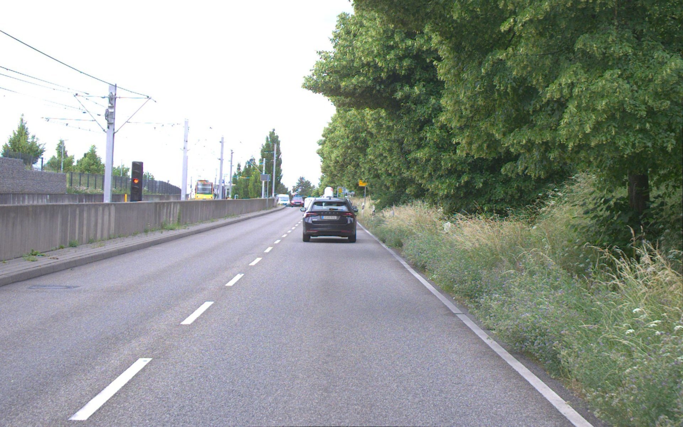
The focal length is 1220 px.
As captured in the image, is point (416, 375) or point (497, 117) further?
point (497, 117)

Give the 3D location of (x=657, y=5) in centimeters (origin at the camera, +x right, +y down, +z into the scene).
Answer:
(389, -248, 1491)

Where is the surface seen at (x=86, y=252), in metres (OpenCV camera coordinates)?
(-5.56, 0.96, 26.88)

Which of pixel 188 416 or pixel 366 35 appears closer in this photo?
pixel 188 416

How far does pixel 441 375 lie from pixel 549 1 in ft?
18.2

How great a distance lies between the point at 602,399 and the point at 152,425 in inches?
127

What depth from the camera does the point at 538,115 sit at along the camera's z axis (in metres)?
17.2

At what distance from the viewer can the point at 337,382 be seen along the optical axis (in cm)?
1003

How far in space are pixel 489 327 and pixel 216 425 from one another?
659cm

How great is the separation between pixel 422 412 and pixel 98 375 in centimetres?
300

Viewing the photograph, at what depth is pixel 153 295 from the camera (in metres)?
18.1

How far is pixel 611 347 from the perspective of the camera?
8.91 metres

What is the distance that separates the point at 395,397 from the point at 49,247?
17.7 metres

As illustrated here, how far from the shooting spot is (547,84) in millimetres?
14985

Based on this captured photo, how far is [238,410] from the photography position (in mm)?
8753

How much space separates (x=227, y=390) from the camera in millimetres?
9518

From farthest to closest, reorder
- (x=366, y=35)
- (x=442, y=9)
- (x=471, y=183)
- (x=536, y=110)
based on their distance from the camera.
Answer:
(x=366, y=35) → (x=471, y=183) → (x=442, y=9) → (x=536, y=110)

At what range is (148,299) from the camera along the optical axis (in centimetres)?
1755

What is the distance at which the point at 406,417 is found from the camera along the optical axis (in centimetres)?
847

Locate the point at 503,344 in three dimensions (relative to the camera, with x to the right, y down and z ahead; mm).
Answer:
(1721, 1415, 12793)

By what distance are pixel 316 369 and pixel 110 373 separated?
5.95 feet

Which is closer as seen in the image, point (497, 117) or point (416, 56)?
point (497, 117)

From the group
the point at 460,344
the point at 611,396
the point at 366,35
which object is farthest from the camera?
the point at 366,35
